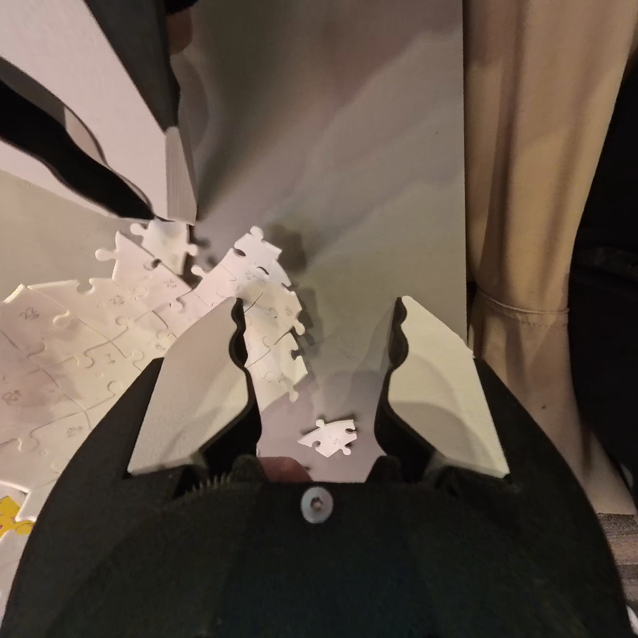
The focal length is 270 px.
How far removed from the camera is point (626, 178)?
4.12 inches

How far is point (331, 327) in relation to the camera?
0.493 feet

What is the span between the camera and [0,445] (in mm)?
98

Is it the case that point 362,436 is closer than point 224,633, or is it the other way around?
point 224,633

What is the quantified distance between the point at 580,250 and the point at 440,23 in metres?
0.110

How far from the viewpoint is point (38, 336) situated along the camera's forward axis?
0.354ft

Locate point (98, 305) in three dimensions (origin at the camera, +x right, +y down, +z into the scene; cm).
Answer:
(-10.0, -0.6, 12.1)

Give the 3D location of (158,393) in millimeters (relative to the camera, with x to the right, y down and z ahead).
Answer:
(-45, 21, 75)

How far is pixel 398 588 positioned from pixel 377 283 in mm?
117

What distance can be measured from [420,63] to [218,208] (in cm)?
10.2

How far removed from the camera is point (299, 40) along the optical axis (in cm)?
10.3

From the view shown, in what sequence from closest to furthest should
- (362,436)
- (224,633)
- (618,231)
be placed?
(224,633) < (618,231) < (362,436)

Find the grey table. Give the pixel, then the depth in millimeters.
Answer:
(362, 138), 115 millimeters

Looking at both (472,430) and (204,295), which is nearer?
(472,430)

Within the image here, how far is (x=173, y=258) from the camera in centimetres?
13.2

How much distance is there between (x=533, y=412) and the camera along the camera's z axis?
0.532ft

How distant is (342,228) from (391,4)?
7.9 cm

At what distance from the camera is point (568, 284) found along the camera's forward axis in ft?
0.430
